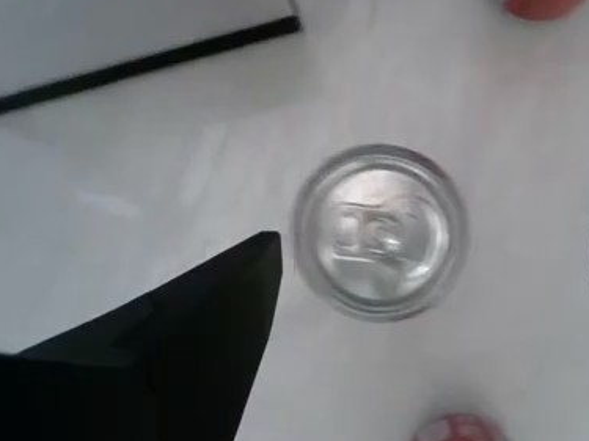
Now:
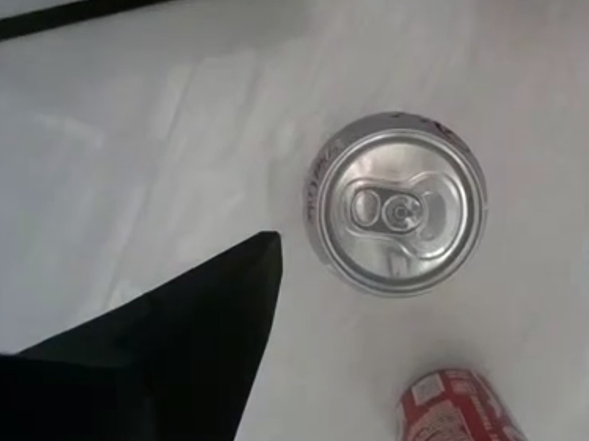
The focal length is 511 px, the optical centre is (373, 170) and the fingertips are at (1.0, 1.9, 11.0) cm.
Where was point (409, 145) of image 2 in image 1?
[387, 171]
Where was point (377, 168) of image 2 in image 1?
[358, 194]
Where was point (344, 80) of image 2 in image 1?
[345, 131]
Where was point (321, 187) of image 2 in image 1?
[306, 214]
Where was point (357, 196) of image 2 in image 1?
[340, 221]
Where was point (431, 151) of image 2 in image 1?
[407, 176]
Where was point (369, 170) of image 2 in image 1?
[351, 195]
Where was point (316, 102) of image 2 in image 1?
[322, 156]
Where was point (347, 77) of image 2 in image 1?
[348, 128]
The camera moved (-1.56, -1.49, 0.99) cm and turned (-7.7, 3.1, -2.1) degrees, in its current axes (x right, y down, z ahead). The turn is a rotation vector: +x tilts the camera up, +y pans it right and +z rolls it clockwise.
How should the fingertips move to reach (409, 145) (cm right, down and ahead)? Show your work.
Same point in image 1: (387, 171)
Lens distortion: small
With the camera's turn undone = (387, 171) rotated by (7.7, -3.1, 2.1) degrees = (361, 102)
Parallax in x = 361 − 409 = -48 px
Pixels from centre = 361 − 373 = -12 px
Depth = (focal length × move right − pixels from centre × move ahead) ÷ parallax = (511 × (-1.56) − (-12) × 0.99) ÷ (-48) = (-797.16 − (-11.88)) ÷ (-48) = -785.28 ÷ (-48) = 16.4 cm
Right of the camera = (x − centre x) × depth ÷ focal length = (409 − 373) × 16.4 ÷ 511 = 1.2 cm
Down from the camera = (y − centre y) × depth ÷ focal length = (145 − 170) × 16.4 ÷ 511 = -0.8 cm
From the fingertips = (right, down, depth) − fingertips = (1.2, -0.8, 16.4) − (1.0, 1.9, 11.0) = (0.2, -2.7, 5.4) cm
Would closing now pinch that exact spot? no
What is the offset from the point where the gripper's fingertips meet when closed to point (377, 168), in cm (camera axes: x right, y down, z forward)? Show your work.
Same point in image 1: (358, 194)
Lens distortion: small
With the camera's turn undone = (358, 194) rotated by (7.7, -3.1, 2.1) degrees = (331, 124)
Parallax in x = 331 − 377 = -46 px
Pixels from centre = 331 − 373 = -42 px
Depth = (focal length × move right − pixels from centre × move ahead) ÷ parallax = (511 × (-1.56) − (-42) × 0.99) ÷ (-46) = (-797.16 − (-41.58)) ÷ (-46) = -755.58 ÷ (-46) = 16.4 cm
Right of the camera = (x − centre x) × depth ÷ focal length = (377 − 373) × 16.4 ÷ 511 = 0.1 cm
Down from the camera = (y − centre y) × depth ÷ focal length = (168 − 170) × 16.4 ÷ 511 = -0.1 cm
From the fingertips = (right, down, depth) − fingertips = (0.1, -0.1, 16.4) − (1.0, 1.9, 11.0) = (-0.9, -2.0, 5.4) cm
Would closing now pinch that exact spot? no
